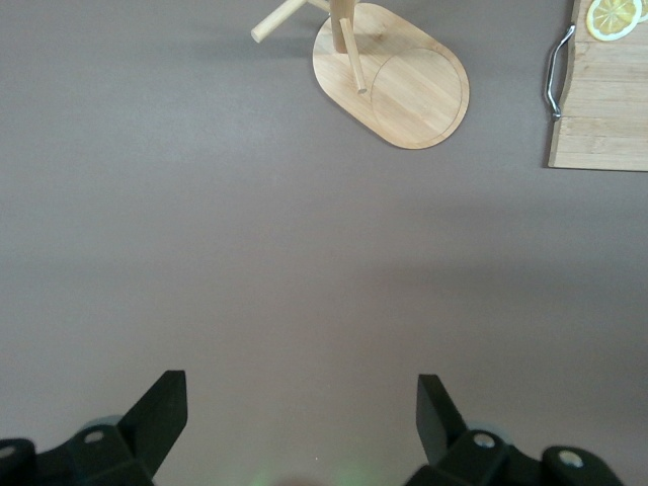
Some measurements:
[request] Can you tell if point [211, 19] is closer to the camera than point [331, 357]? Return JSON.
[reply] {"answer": true}
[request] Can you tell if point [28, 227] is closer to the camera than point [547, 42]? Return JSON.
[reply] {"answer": false}
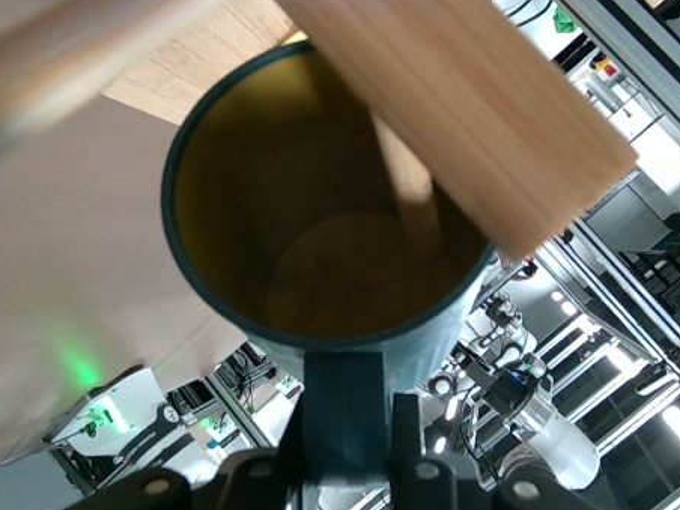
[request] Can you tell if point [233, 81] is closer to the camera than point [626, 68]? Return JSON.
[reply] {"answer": true}
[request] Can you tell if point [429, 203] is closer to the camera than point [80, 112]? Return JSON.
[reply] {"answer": true}
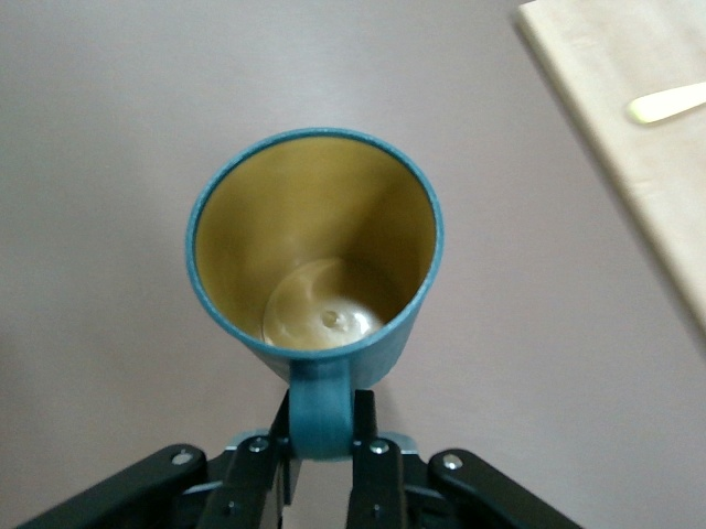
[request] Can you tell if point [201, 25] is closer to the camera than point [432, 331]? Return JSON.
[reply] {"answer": false}
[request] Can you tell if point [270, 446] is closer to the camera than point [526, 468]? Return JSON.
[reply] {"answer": true}
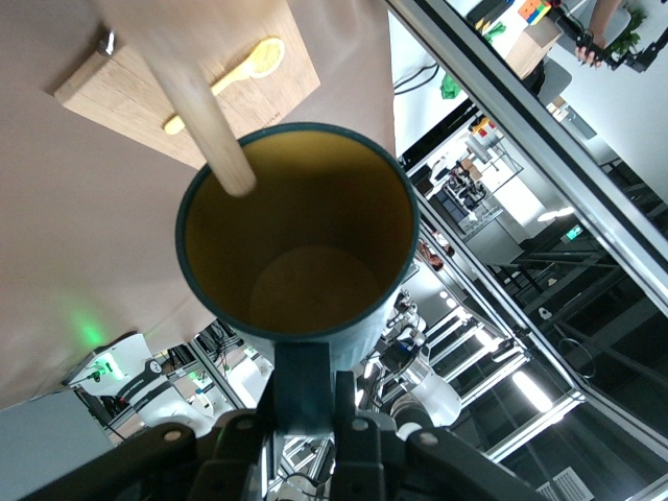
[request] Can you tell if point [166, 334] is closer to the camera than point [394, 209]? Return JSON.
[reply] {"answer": false}
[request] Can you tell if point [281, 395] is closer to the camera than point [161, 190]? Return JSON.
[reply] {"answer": true}
